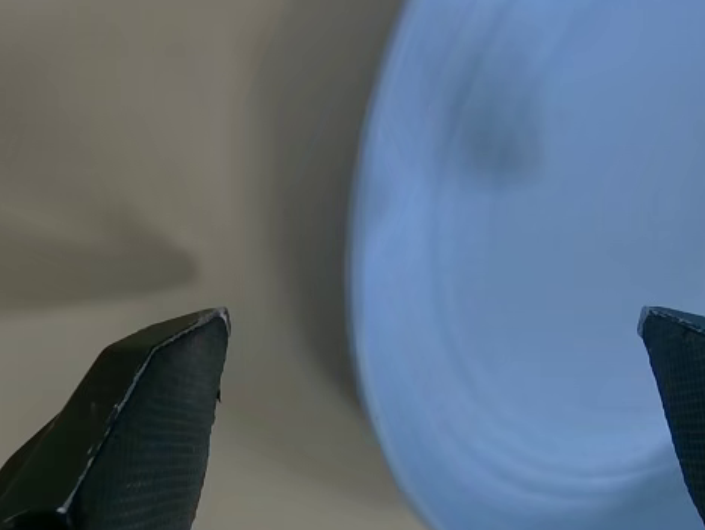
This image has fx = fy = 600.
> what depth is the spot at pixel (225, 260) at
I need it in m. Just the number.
0.11
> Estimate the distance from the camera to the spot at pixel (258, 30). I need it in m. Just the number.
0.10
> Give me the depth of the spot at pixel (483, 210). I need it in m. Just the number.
0.12
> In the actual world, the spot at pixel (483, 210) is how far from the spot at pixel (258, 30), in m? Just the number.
0.06
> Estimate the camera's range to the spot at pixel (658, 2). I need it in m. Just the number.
0.12
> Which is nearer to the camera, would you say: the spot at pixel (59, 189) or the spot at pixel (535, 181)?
spot at pixel (59, 189)
